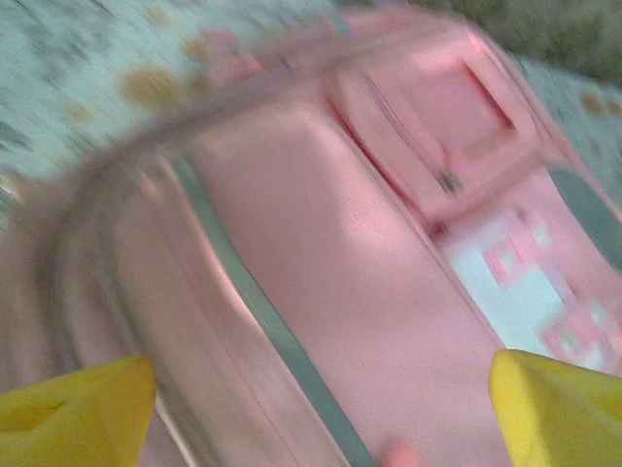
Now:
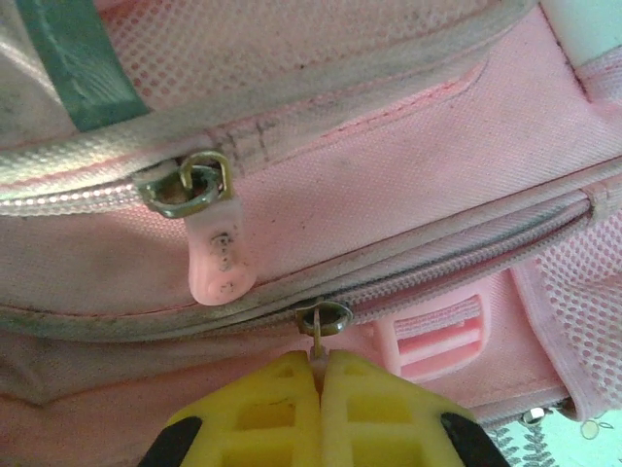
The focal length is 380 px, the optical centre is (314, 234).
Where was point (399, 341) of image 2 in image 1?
out of view
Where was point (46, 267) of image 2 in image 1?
out of view
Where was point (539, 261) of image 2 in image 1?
out of view
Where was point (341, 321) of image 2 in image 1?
out of view
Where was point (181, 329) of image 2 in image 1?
out of view
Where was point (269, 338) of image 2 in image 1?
out of view
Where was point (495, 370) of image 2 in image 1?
out of view
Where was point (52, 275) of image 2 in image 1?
out of view
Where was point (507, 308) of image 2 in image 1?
out of view
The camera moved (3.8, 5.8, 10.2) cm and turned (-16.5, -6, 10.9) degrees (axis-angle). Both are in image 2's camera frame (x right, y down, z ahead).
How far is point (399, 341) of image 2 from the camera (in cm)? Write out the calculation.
In image 1: out of view, so can't triangulate
Depth ≈ 11.8 cm
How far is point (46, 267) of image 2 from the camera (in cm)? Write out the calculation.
In image 1: out of view, so can't triangulate
Depth ≈ 9.4 cm
